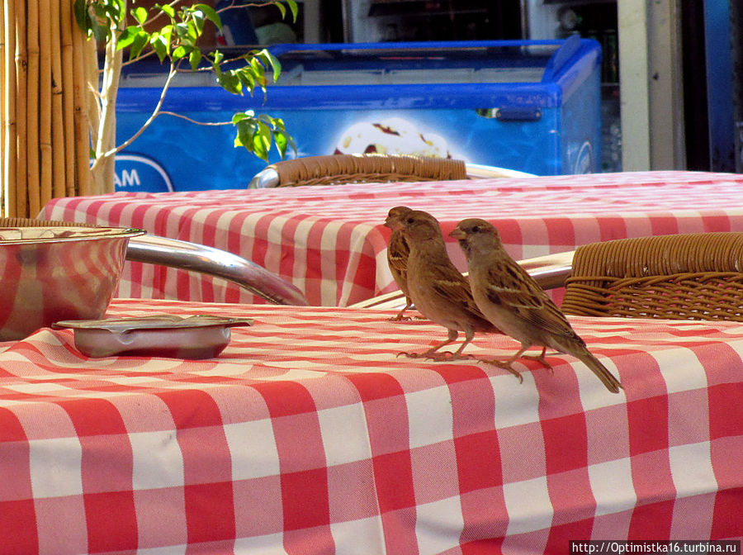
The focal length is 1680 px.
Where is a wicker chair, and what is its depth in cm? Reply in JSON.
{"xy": [371, 169], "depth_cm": 296.1}
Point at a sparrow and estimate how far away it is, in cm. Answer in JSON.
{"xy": [518, 302], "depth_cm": 117.1}
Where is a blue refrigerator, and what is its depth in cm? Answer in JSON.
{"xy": [377, 111], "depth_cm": 404.0}
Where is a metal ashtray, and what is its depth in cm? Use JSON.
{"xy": [154, 336], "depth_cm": 121.6}
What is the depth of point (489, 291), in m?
1.176
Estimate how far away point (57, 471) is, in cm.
109.8
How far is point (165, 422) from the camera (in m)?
1.114
